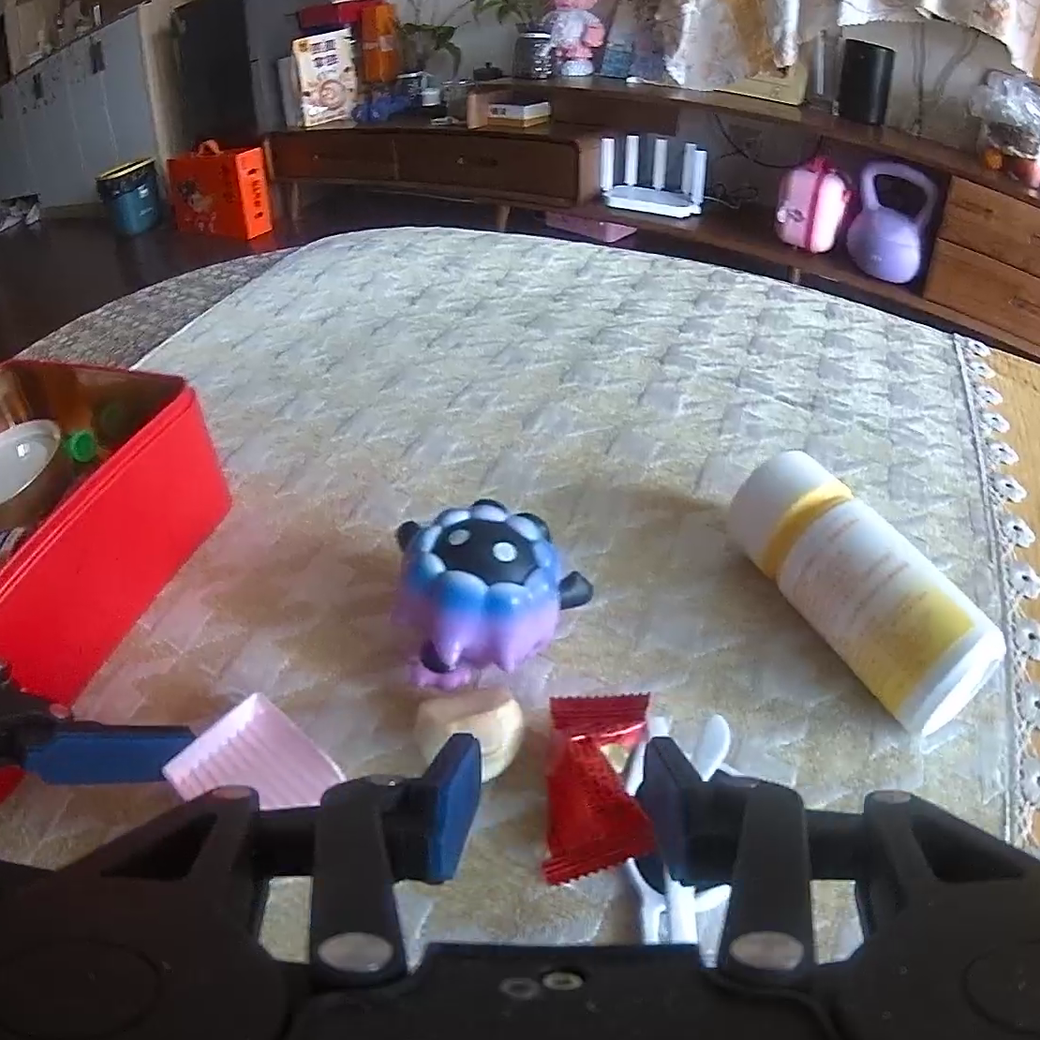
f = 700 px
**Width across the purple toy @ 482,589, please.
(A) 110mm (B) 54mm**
B

